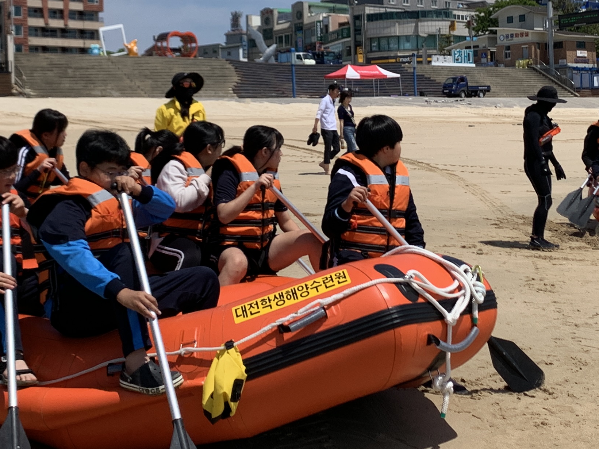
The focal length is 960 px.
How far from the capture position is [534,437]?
5.05 m

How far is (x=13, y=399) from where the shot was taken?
4482 millimetres

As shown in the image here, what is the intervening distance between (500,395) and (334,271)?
5.21 feet

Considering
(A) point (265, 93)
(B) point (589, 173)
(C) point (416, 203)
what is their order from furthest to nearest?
(A) point (265, 93), (C) point (416, 203), (B) point (589, 173)

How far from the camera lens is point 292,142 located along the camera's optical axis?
25809mm

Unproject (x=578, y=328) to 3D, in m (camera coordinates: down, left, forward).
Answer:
(0.77, -2.09, 7.19)

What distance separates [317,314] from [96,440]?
4.11ft

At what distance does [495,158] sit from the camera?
68.3ft

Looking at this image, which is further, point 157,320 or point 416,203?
point 416,203

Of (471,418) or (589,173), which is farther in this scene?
(589,173)

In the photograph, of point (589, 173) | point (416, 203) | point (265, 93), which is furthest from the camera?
point (265, 93)

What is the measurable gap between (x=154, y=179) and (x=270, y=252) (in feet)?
3.19

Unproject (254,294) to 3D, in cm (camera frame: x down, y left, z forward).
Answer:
(35, 23, 506)

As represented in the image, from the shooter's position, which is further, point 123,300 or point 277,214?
point 277,214

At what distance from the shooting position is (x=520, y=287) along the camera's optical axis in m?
8.58

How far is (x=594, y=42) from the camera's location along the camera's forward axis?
233ft

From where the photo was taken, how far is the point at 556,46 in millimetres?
72696

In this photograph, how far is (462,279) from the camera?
15.8ft

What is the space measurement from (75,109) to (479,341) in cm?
2957

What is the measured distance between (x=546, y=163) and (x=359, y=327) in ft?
22.4

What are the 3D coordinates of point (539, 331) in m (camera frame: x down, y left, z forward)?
(0.78, -1.78, 7.11)

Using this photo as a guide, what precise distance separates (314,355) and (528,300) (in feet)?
13.3

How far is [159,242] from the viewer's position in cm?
565
